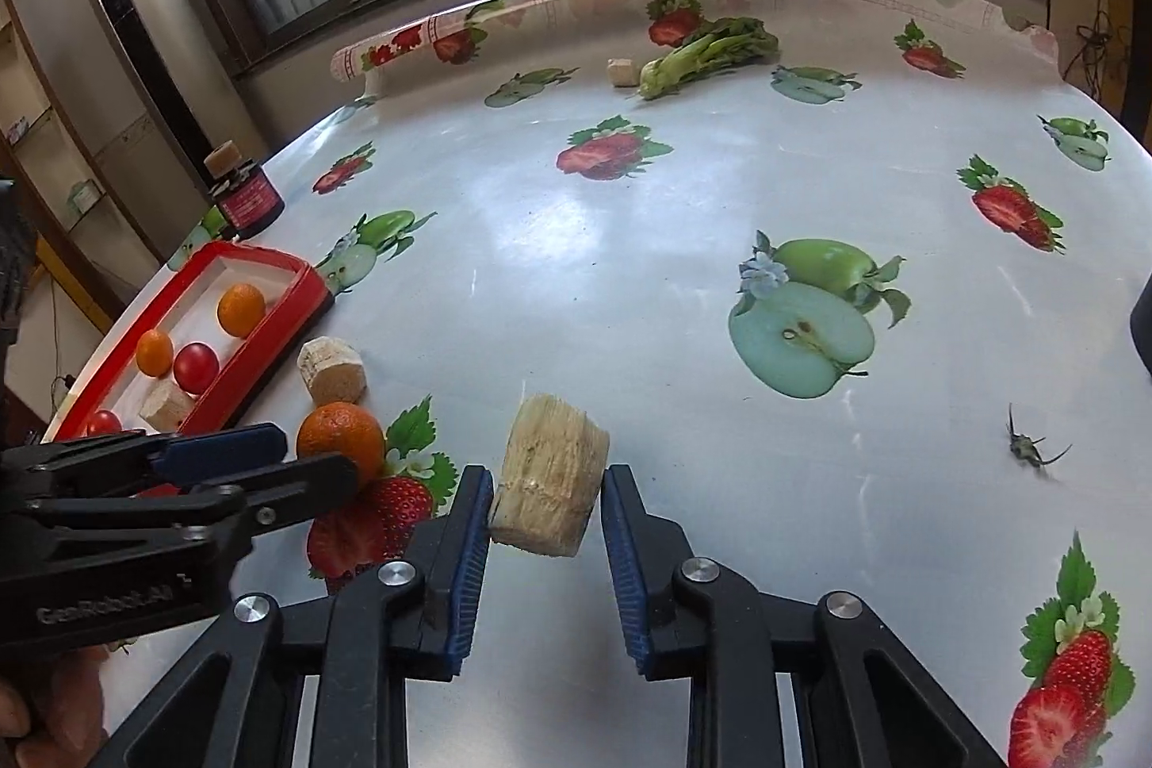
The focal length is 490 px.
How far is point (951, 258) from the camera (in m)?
0.169
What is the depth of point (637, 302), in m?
0.206
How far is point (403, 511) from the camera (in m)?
0.172
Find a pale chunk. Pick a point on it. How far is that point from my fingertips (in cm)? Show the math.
Where the fingertips would meet: pixel (547, 489), depth ~ 12.9 cm
Pale chunk: pixel (549, 474), depth ~ 10.7 cm
Forward = object depth - fingertip depth = 10.7 - 12.9 = -2.2 cm
Right of the fingertips ~ 0.0 cm
Down from the fingertips ~ -1.0 cm
Distance = sqrt(forward**2 + right**2 + down**2) = sqrt((-2.2)**2 + 0.0**2 + (-1.0)**2) = 2.4 cm
